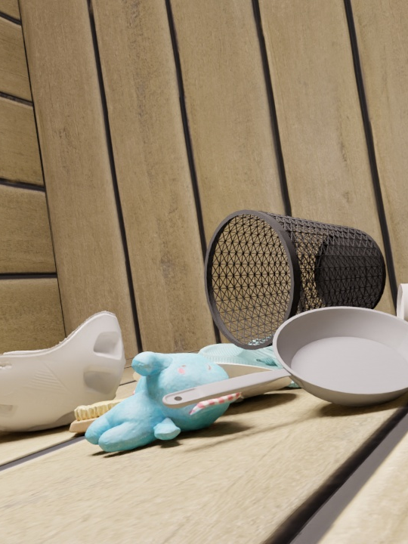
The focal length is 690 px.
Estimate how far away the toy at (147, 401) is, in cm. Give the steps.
Edge pixels: (85, 437), (231, 400)
Actual span ≈ 17.8 cm
Apparent span = √((231 - 85)² + (437 - 400)²) = 151 px
Depth = focal length · actual span / apparent span = 690 · 17.8 / 151 = 81.3 cm
